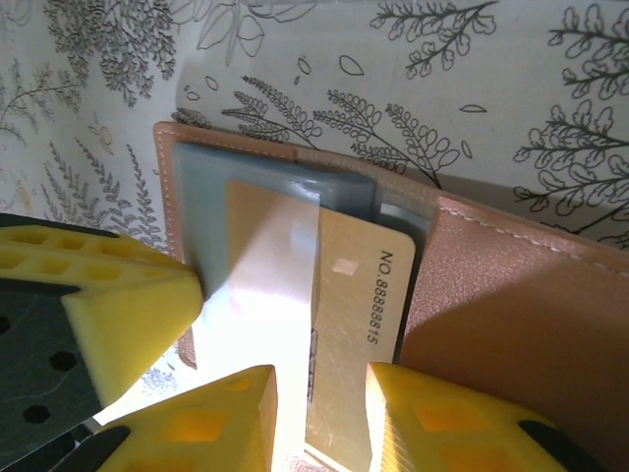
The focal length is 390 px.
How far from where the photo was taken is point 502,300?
0.231 ft

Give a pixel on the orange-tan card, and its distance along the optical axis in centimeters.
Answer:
(359, 295), 9.0 centimeters

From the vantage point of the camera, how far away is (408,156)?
87mm

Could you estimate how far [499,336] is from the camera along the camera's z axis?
0.239 feet

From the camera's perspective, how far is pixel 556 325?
0.217 ft

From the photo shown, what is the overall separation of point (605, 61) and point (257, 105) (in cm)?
7.9

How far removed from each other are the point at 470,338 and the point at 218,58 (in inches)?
3.87

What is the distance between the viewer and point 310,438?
120 millimetres

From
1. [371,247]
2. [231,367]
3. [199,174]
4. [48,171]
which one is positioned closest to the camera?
[371,247]

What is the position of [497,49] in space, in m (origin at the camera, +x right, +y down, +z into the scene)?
(0.033, -0.034, 0.070)

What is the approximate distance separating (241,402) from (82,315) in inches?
2.01

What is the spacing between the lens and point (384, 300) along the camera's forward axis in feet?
0.283

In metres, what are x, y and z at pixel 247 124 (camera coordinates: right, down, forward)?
(-0.020, -0.032, 0.111)

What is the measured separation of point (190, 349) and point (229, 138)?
3.94 inches

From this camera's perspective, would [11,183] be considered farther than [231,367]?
Yes

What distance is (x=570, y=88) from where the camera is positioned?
0.216 feet

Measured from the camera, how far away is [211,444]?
0.195 feet

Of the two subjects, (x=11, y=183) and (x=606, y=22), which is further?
(x=11, y=183)
